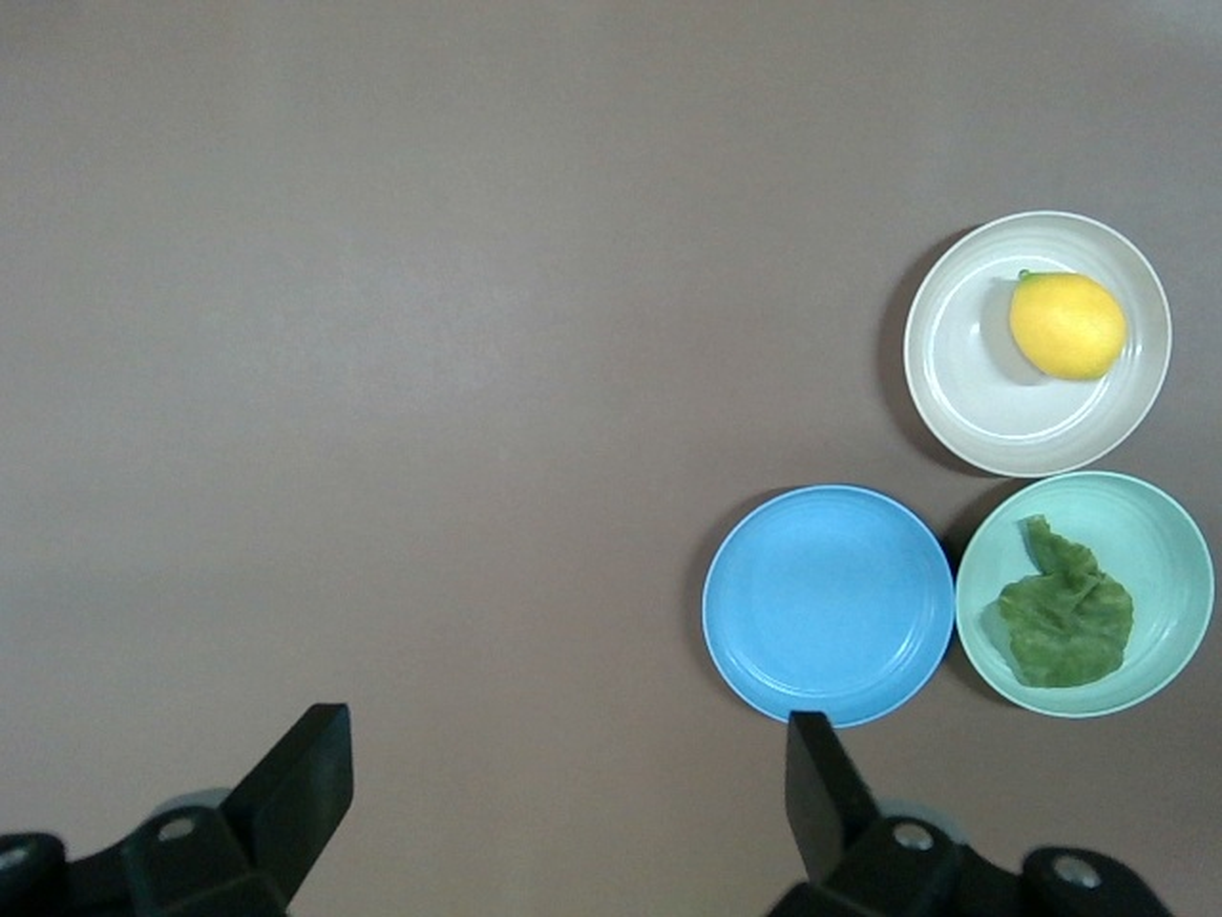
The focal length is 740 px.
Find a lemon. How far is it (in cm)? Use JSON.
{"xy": [1066, 323], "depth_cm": 51.4}
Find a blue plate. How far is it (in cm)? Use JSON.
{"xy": [829, 587], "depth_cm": 59.9}
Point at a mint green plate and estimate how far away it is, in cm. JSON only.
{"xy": [1142, 535], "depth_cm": 57.7}
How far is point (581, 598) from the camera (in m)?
0.614
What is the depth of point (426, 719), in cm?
63.1
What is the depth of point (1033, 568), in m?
0.590
